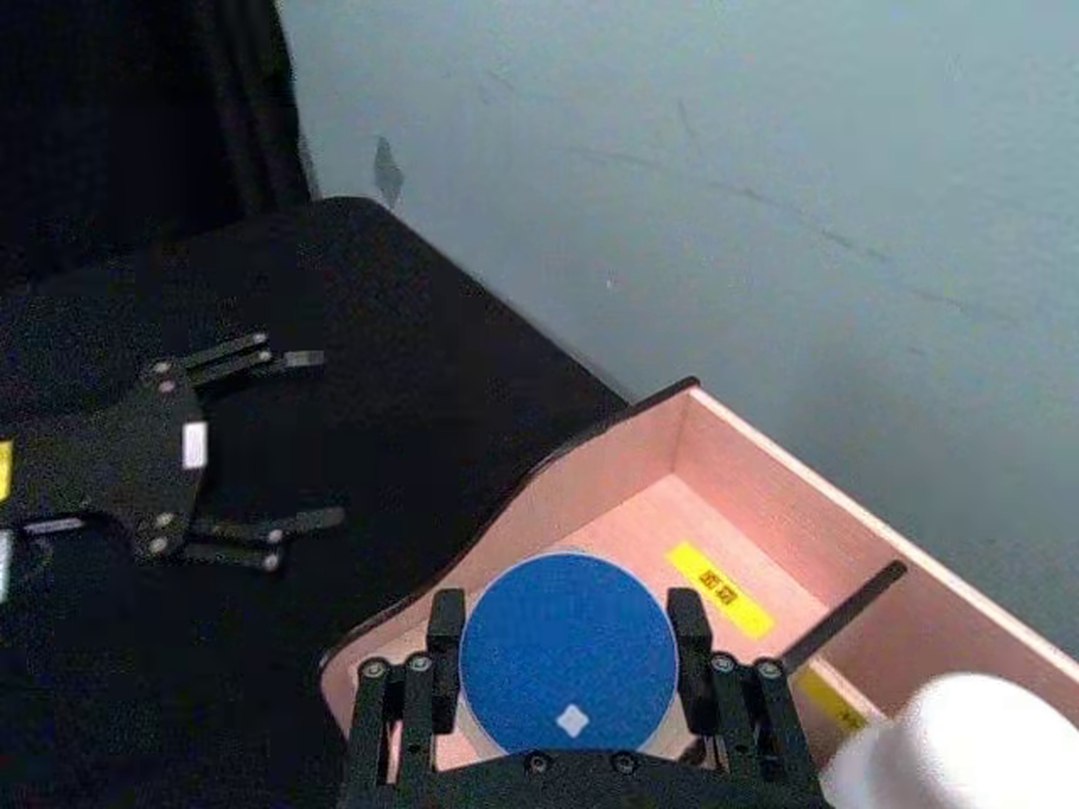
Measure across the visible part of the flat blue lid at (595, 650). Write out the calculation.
True size ≈ 4.7 cm
Endpoints: (460, 656), (675, 647)
Apparent size = √((675 − 460)² + (656 − 647)²) = 215 px
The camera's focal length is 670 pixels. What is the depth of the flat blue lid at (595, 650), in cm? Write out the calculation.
Depth = focal length × true size / apparent size = 670 × 4.7 / 215 = 14.6 cm
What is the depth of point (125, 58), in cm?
69.4
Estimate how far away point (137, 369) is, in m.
0.520
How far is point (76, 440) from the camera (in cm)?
26.4
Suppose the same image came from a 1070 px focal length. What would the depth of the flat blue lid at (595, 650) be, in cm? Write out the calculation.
Depth = focal length × true size / apparent size = 1070 × 4.7 / 215 = 23.4 cm
